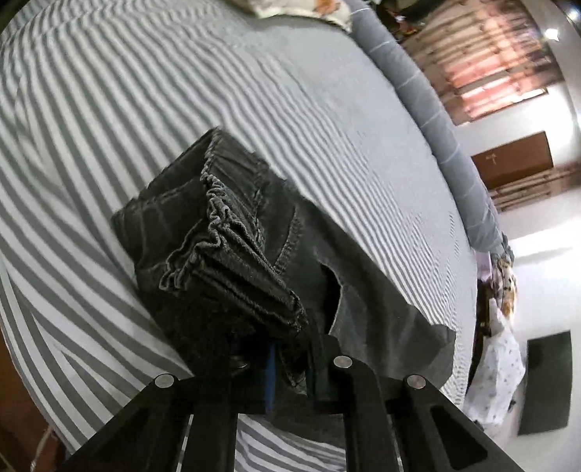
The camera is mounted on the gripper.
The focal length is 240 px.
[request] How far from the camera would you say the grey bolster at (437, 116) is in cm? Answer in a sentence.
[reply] The grey bolster at (437, 116) appears at a camera distance of 81.2 cm.
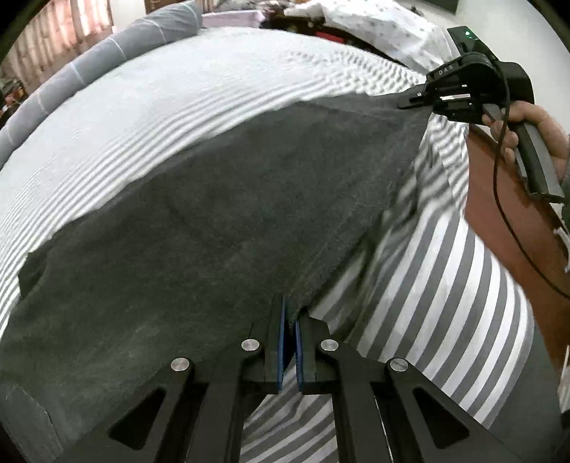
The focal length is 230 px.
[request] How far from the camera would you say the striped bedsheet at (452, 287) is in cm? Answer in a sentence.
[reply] The striped bedsheet at (452, 287) appears at a camera distance of 11.8 cm.
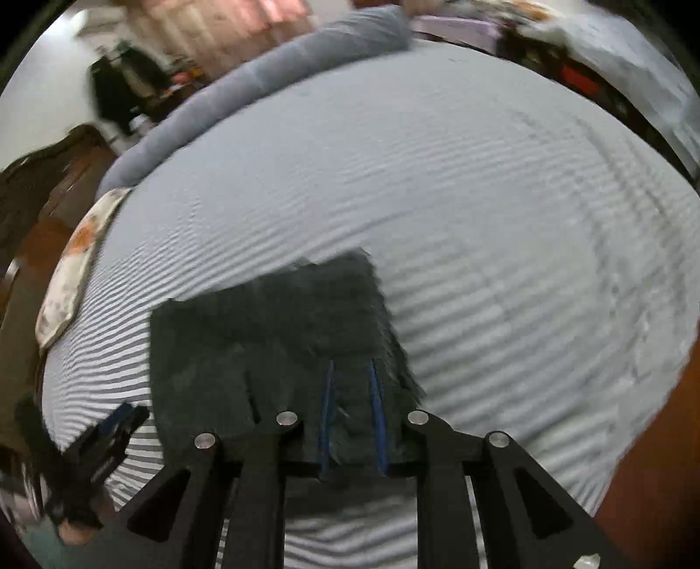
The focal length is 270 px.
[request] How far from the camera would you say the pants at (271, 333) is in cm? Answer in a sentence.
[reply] The pants at (271, 333) appears at a camera distance of 23.2 cm.
